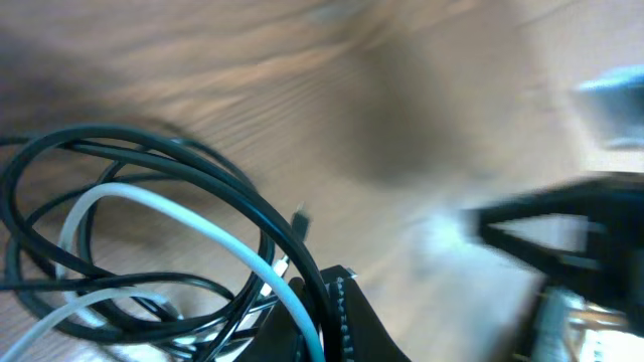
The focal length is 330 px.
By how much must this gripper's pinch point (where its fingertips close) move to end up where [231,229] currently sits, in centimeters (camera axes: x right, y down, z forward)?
(-6.1, -0.2, 12.3)

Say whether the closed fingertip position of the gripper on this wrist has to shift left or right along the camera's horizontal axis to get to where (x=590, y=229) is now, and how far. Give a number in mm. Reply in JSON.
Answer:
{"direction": "right", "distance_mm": 141}

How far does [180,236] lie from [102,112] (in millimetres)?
85

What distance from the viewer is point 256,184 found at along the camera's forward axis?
23.7 cm

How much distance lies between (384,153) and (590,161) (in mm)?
621

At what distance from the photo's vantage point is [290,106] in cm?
26.9

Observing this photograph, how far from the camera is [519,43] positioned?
64.2 cm

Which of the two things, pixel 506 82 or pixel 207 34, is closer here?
pixel 207 34

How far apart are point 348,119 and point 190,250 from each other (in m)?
0.181

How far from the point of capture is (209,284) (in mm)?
198

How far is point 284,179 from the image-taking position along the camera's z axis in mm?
253

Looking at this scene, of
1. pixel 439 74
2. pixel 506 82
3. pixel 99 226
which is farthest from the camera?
pixel 506 82

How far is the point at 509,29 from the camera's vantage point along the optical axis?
2.052 ft

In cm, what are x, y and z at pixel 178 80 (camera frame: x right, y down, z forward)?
(-9.8, -6.7, 21.7)

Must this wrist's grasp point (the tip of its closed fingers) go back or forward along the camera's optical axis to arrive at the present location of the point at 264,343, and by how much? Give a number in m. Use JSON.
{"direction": "back", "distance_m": 0.034}

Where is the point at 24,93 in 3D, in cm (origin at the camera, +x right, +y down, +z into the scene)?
(-15.5, -4.6, 16.7)

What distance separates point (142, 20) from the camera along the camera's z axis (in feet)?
0.690

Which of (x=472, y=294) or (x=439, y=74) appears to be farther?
(x=439, y=74)

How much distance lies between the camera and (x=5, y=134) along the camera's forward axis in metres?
0.159

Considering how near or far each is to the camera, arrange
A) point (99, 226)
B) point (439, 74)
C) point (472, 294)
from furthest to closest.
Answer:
point (439, 74)
point (472, 294)
point (99, 226)

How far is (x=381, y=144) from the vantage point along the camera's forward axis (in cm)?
33.0

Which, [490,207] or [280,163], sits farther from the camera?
[280,163]

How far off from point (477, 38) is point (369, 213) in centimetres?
39.7

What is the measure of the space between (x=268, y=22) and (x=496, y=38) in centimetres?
47.8

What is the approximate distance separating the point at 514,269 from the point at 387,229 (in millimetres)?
258

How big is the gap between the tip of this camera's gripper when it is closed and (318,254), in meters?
0.165

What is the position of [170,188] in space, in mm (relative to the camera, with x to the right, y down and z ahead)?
(-95, 4, 201)
